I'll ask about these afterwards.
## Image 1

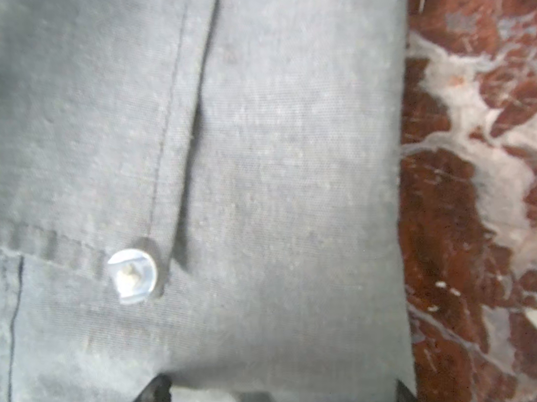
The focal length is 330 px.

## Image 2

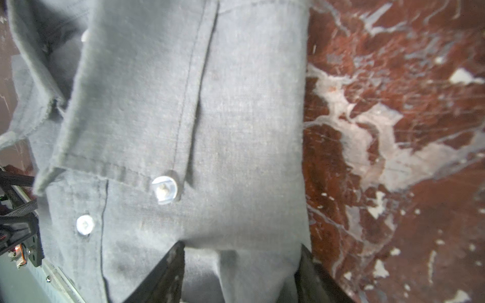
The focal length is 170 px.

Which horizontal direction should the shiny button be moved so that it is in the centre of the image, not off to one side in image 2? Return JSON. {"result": "right"}
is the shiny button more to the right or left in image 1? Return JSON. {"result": "left"}
